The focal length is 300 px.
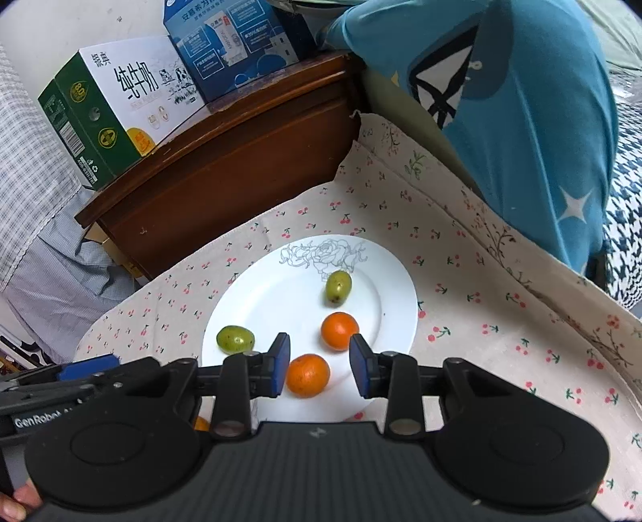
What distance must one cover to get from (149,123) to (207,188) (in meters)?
0.15

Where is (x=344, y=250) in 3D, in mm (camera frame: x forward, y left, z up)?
(298, -27, 19)

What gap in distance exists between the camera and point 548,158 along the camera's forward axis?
107mm

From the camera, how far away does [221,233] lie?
0.46 meters

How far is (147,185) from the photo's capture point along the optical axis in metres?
0.37

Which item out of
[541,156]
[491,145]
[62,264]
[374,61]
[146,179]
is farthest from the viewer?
[62,264]

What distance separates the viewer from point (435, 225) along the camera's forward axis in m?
0.26

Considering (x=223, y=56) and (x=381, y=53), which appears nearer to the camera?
(x=381, y=53)

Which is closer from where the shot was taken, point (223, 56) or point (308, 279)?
point (308, 279)

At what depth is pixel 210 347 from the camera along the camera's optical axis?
273mm

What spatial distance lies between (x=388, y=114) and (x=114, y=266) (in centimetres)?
67.2

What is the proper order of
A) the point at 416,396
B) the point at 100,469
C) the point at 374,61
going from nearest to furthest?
the point at 100,469, the point at 416,396, the point at 374,61

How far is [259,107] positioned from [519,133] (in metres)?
0.30

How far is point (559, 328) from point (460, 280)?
98 mm

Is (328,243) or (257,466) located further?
(328,243)

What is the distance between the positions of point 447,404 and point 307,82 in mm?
362

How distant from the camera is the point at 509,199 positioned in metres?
0.15

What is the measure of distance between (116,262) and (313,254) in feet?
1.78

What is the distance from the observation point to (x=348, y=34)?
10.53 inches

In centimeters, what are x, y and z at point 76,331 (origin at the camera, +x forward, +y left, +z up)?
(55.7, 60.2, -15.4)

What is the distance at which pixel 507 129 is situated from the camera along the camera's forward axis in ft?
0.39

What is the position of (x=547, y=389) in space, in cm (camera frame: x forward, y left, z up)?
(14.3, -15.4, -8.0)

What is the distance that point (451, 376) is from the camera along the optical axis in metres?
0.08
